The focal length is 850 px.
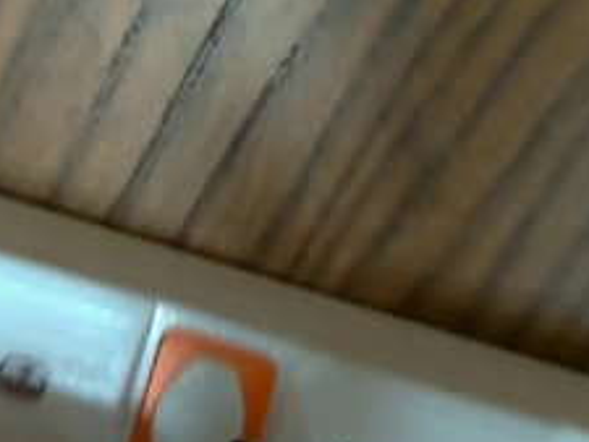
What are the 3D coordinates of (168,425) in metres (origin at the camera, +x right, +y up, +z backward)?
(-0.016, -0.026, -0.109)

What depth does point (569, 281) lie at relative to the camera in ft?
0.395

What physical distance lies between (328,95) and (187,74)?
0.066ft

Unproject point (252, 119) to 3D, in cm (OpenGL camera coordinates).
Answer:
(-0.6, 1.4, -11.9)

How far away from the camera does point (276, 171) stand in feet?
0.396

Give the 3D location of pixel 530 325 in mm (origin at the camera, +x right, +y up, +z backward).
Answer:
(34, -15, -123)

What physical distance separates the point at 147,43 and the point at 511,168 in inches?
2.09

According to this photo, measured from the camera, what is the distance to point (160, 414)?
0.359 feet

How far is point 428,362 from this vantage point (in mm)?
113

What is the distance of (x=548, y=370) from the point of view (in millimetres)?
119

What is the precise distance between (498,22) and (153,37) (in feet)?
0.154

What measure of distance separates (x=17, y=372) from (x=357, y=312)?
4.6 centimetres

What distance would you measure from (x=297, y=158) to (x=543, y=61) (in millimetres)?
36

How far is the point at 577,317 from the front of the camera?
0.122 meters

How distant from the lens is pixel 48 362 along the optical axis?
109 mm

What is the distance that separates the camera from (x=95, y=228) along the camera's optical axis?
0.124m

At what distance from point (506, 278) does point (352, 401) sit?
30mm

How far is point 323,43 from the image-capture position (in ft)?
0.374
